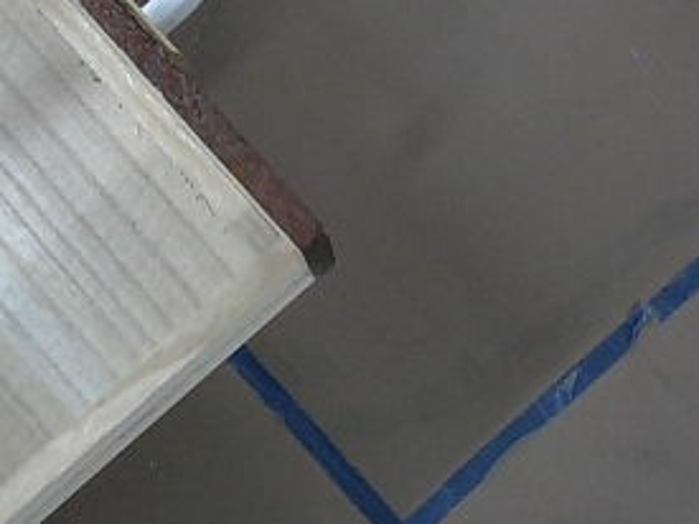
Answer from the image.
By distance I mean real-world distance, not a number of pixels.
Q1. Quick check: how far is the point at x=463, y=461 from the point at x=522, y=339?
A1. 5.4 centimetres

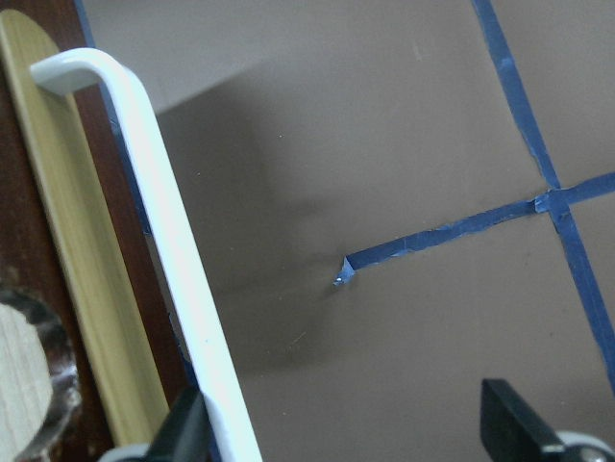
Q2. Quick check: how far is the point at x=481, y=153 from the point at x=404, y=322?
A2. 10.5 centimetres

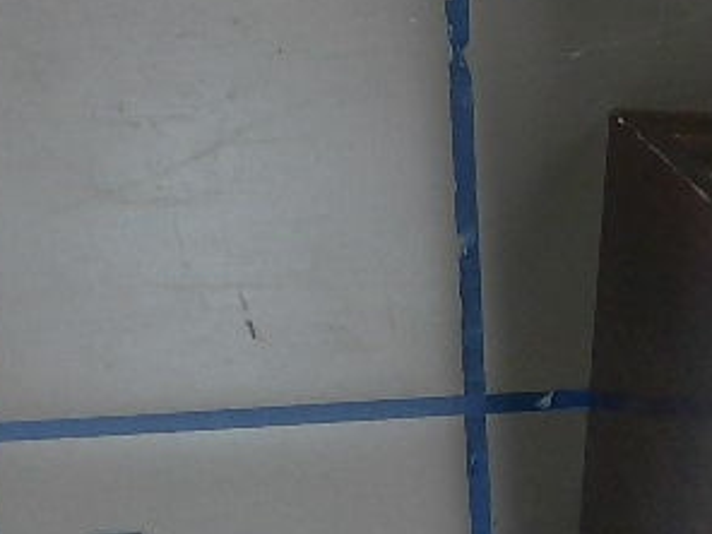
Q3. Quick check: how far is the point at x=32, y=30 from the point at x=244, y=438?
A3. 21.2 centimetres

